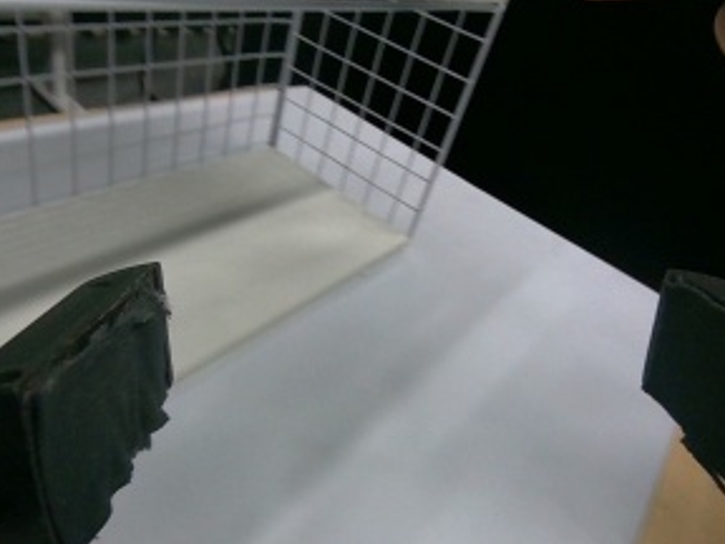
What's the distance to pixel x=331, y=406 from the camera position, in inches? ~11.7 in.
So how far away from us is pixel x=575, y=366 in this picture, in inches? ~15.2 in.
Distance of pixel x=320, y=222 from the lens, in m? ~0.409 m.
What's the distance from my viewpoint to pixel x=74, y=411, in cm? ~6.5 cm.
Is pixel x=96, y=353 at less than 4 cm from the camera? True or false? False.
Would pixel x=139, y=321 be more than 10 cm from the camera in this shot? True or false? False.
